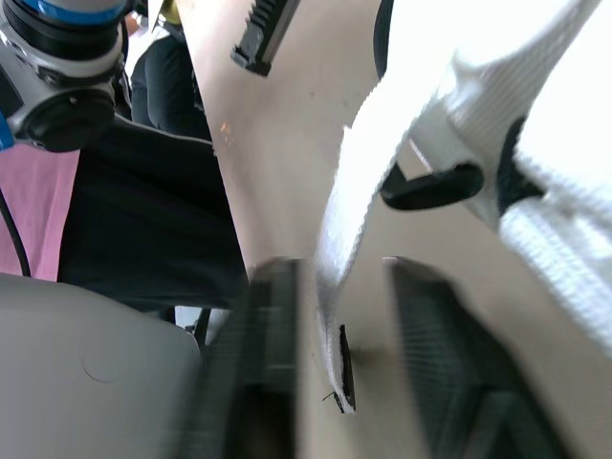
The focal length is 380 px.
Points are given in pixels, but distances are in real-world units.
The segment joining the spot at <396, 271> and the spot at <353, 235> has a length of 1.9 centimeters.
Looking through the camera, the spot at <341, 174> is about 7.9 centimeters away.
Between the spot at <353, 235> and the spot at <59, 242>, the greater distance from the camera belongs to the spot at <59, 242>.
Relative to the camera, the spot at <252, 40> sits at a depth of 14.0 centimeters.
